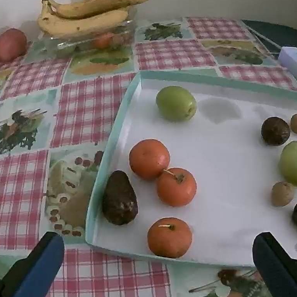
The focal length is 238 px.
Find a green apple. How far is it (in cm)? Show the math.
Pixel: (175, 102)
Opposite edges: (155, 104), (196, 104)
Apparent size = 196 - 155 = 41 px
True size ≈ 4.8 cm
Distance = focal length * true size / apparent size = 238 * 4.8 / 41 = 27.9 cm
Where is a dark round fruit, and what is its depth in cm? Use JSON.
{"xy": [275, 130], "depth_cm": 24.3}
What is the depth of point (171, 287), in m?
0.185
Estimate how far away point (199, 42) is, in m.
0.411
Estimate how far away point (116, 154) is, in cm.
25.4
